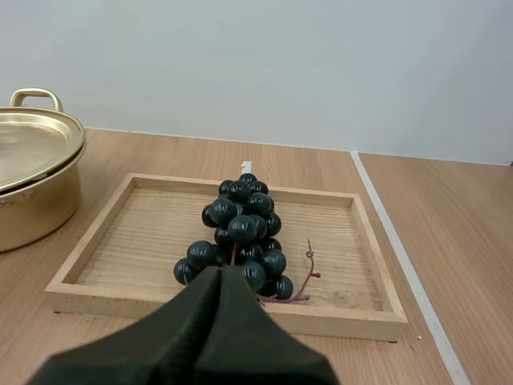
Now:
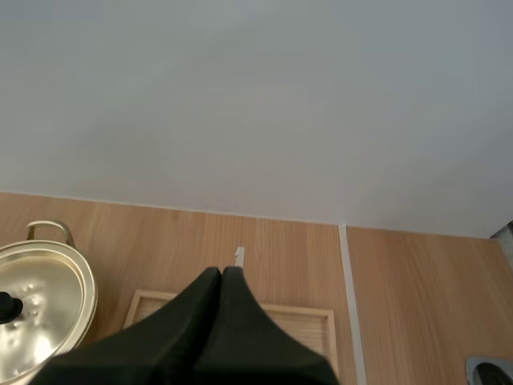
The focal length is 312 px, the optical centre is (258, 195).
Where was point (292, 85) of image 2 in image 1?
out of view
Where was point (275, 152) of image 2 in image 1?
[283, 41]
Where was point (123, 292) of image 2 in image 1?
[112, 186]
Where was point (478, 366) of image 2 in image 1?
out of view
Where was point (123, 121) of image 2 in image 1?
[134, 1]
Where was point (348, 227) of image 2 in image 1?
[360, 153]
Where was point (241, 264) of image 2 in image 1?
[249, 171]
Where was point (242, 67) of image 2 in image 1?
out of view
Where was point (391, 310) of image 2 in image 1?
[423, 209]
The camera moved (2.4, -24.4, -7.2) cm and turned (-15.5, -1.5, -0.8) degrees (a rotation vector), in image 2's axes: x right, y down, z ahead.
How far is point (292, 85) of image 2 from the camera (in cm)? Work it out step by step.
Same point in image 1: out of view, so can't triangulate
Depth ≈ 32.2 cm
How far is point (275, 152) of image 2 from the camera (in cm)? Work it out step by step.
Same point in image 1: (283, 41)
Lens distortion: small
Corrected for the turn = (283, 41) rotated by (15.5, 1.5, 0.8) degrees = (300, -84)
Shift in y = -84 - 152 = -236 px
Pixels from centre = -84 - 195 = -279 px
Depth = (focal length · move down - pixels from centre · move ahead) / shift = (312 · (-24.4) - (-279) · (-7.2)) / (-236) = (-7612.8 - 2008.8) / (-236) = -9621.6 / (-236) = 40.8 cm
